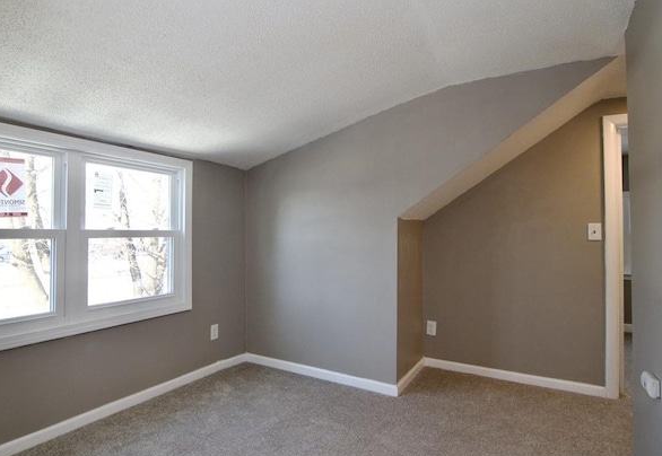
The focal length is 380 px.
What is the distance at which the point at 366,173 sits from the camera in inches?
115

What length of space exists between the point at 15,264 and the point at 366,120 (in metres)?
2.48

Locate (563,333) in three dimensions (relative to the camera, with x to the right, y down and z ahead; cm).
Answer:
(179, 82, 297)

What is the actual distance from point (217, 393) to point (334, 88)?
2331mm

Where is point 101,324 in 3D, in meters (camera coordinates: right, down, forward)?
(-1.51, 0.63, 2.43)

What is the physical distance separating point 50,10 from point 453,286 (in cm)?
317

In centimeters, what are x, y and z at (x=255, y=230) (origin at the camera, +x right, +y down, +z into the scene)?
(-70, 3, 351)

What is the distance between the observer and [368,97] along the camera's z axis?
8.44 ft

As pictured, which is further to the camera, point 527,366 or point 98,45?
point 527,366

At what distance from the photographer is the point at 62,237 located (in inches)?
89.7

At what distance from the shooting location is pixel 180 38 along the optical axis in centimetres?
164

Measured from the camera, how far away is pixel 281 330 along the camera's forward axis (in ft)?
10.9

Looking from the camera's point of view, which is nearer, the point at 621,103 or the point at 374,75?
the point at 374,75

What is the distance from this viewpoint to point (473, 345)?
10.7ft

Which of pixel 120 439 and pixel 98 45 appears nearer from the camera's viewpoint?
pixel 98 45

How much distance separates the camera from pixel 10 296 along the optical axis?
2100mm

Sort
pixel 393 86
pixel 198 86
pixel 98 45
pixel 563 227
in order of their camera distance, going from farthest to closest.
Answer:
pixel 563 227
pixel 393 86
pixel 198 86
pixel 98 45

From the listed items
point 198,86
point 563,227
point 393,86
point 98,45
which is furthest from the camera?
point 563,227

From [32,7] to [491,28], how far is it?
6.39ft

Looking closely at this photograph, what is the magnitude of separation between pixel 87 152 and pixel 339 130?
1794 millimetres

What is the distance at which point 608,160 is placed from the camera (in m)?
2.83

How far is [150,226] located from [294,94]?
152 cm

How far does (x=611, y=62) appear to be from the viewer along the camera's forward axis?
2.19 metres
